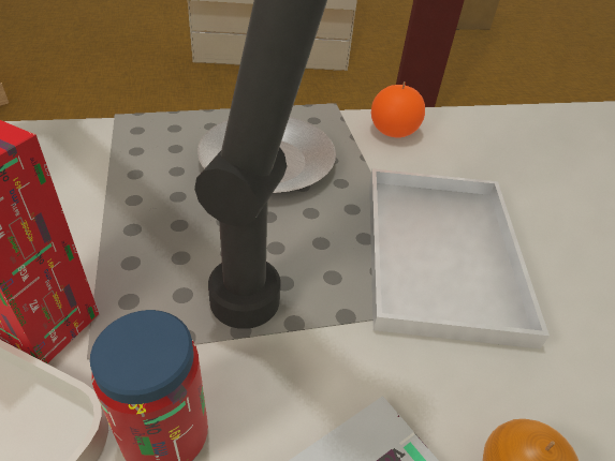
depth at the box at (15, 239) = 14 in
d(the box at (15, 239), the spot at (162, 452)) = 7 in
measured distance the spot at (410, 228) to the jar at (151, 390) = 15 in
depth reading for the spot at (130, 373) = 12 in
